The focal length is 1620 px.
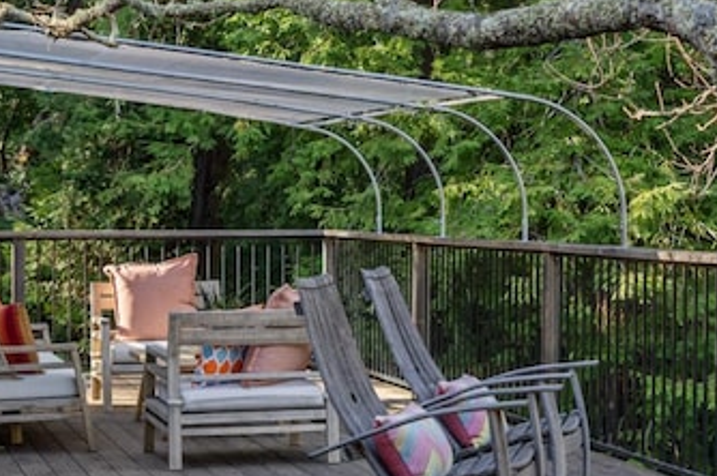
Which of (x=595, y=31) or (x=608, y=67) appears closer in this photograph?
(x=595, y=31)

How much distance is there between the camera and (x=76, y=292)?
14752 mm

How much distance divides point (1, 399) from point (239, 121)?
895 centimetres

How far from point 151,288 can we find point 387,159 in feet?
19.6

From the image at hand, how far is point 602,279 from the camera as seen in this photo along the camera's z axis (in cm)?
821

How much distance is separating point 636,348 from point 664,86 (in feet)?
27.9

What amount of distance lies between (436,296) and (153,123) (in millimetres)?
8447

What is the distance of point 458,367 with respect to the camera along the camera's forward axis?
9.68 m

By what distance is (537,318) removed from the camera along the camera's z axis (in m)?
8.70

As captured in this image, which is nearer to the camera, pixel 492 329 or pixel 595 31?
pixel 595 31

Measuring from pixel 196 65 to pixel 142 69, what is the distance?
45 centimetres

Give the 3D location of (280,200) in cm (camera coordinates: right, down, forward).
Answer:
(-91, -44, 1895)

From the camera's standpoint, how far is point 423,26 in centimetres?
645

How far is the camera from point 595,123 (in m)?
15.5

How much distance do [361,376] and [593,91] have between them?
8.49m

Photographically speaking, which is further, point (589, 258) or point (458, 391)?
point (589, 258)

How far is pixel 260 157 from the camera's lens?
61.7 feet

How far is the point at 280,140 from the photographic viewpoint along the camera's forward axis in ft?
60.4

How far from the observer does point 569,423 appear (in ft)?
21.2

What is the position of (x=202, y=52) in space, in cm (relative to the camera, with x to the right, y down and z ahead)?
(-81, -97, 852)

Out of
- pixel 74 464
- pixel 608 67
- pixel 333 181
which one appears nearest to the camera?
pixel 74 464

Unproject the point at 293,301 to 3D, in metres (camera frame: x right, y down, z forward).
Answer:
(-0.33, 0.32, 8.23)

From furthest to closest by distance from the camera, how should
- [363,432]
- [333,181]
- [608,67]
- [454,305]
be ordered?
1. [333,181]
2. [608,67]
3. [454,305]
4. [363,432]
